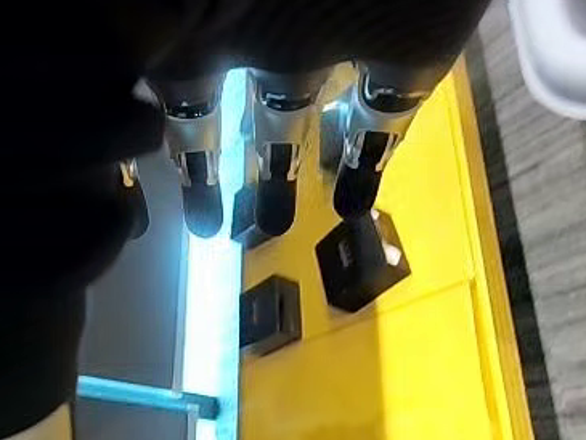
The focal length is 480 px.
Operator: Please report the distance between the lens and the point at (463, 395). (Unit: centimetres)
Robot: Roughly 48.8 cm.
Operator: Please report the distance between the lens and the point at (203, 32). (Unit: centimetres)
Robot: Roughly 7.3 cm.
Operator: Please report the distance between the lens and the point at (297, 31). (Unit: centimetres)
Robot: Roughly 8.1 cm.
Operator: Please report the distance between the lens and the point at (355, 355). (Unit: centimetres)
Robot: Roughly 59.8 cm.
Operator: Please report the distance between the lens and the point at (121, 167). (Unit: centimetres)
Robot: Roughly 6.7 cm.
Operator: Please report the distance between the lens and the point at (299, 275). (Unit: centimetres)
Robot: Roughly 74.6 cm.
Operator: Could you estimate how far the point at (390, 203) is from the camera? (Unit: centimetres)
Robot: Estimated at 65.0 cm.
